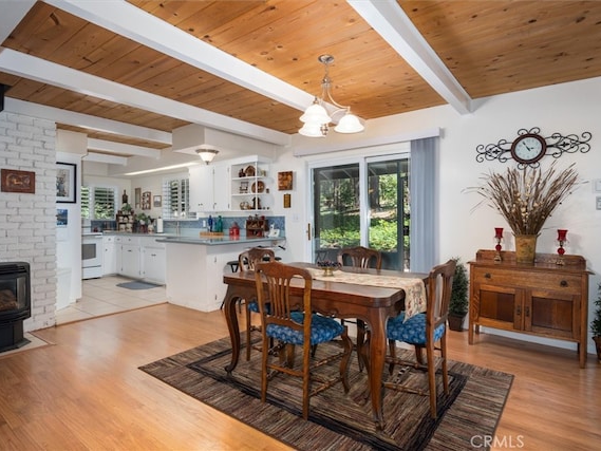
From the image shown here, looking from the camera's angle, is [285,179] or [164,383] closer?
[164,383]

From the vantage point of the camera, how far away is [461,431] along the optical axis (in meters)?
2.08

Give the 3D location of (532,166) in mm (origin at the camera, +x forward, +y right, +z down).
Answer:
(3544, 2290, -583)

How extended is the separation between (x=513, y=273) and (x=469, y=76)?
5.92 feet

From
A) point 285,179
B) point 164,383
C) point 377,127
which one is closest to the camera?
point 164,383

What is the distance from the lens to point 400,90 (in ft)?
11.6

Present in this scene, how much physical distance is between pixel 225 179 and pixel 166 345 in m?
3.06

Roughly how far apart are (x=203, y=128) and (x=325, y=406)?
11.6 ft

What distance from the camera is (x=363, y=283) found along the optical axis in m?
2.50

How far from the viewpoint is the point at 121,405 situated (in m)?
2.36

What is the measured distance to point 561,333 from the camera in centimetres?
306

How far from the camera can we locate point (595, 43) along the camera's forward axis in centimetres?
260

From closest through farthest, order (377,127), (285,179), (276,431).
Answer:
(276,431)
(377,127)
(285,179)

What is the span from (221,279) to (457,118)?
137 inches

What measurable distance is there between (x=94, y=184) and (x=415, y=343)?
310 inches

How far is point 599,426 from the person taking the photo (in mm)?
2132

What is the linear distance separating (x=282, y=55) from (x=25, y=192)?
10.4 feet

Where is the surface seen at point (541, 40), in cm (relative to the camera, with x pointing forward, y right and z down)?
(254, 170, -131)

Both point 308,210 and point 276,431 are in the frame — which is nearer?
point 276,431

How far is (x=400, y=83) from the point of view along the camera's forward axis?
3365 mm

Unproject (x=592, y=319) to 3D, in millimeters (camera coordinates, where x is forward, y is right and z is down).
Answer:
(3277, 2656, 856)

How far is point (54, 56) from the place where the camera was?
2.71 metres

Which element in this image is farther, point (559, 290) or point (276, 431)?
point (559, 290)
